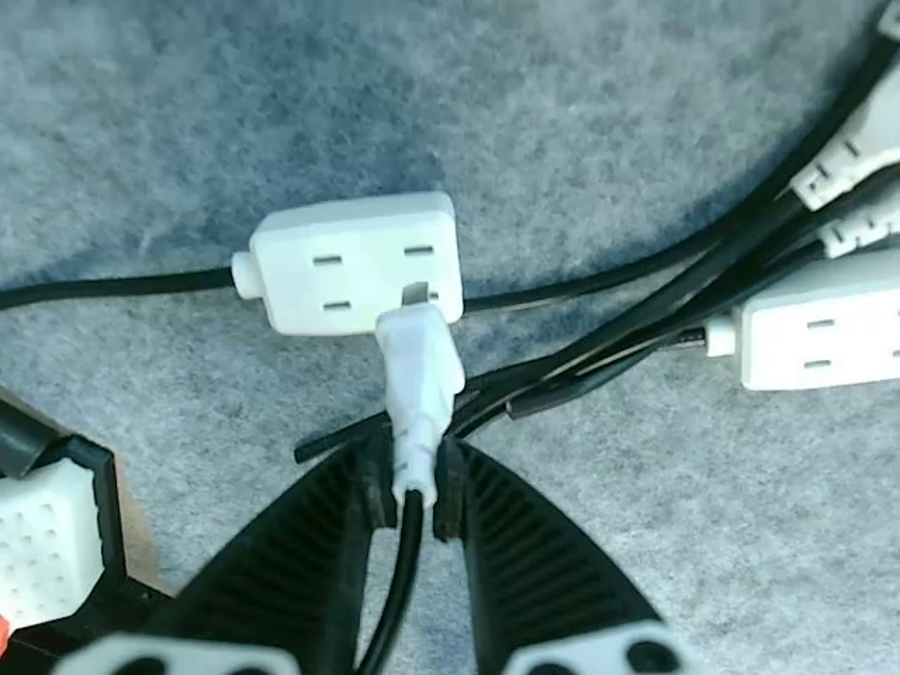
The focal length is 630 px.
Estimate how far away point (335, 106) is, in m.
0.157
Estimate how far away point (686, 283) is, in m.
0.167
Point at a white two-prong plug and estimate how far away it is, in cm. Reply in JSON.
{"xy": [423, 370], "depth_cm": 13.0}
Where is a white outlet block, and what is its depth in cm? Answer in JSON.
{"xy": [346, 260], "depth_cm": 15.6}
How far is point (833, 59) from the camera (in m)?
0.152
